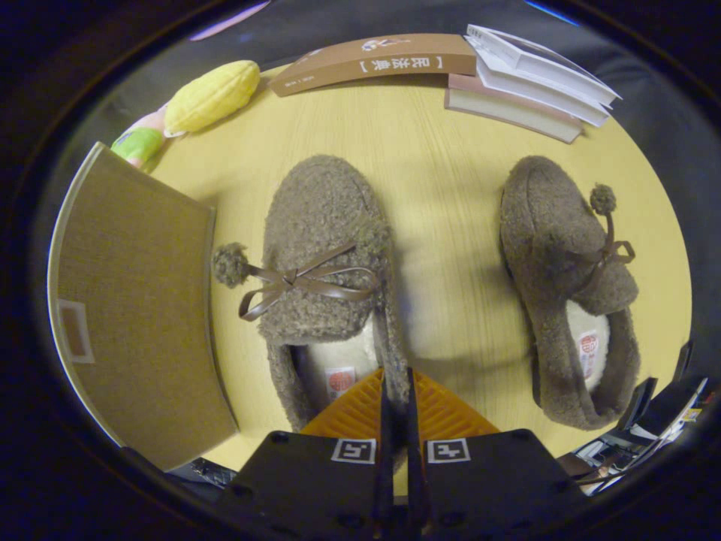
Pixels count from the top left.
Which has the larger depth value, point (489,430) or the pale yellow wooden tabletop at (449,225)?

pale yellow wooden tabletop at (449,225)

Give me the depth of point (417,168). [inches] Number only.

7.9

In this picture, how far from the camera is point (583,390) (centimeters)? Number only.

7.9

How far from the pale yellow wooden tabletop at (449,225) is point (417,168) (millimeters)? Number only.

69

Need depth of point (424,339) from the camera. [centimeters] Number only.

17.1

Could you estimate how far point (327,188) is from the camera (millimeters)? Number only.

156

